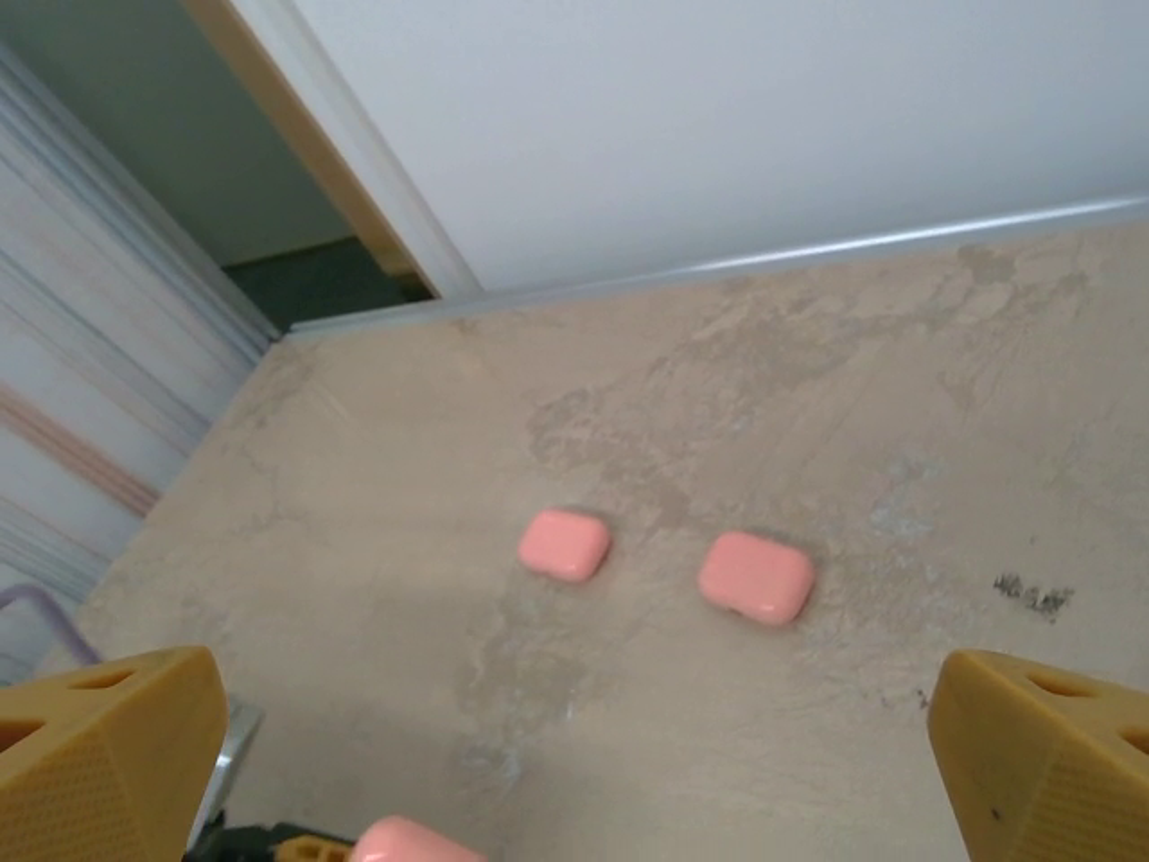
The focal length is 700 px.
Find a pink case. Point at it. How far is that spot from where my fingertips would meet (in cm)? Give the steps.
Where the fingertips would meet: at (584, 696), depth: about 9.4 cm
Pink case: at (751, 575), depth: about 38.2 cm
Forward = object depth - fingertip depth = 38.2 - 9.4 = 28.8 cm
Right of the fingertips: about 9.4 cm
Down from the fingertips: about 4.4 cm
Total distance = sqrt(forward^2 + right^2 + down^2) = sqrt(28.8^2 + 9.4^2 + 4.4^2) = 30.6 cm
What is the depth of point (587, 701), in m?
0.398
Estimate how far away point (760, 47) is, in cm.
52.7
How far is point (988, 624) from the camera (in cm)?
33.5
